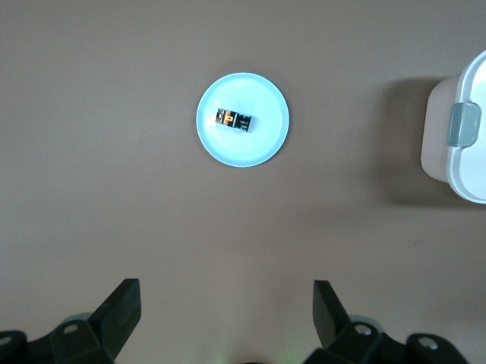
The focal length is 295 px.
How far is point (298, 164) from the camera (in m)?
0.61
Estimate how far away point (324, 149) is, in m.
0.60
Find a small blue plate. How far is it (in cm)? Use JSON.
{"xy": [254, 147], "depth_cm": 60.3}
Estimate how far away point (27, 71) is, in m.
0.61
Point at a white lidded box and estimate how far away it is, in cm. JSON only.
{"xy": [464, 163], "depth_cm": 44.1}
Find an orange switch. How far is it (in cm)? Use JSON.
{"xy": [234, 120], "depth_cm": 56.6}
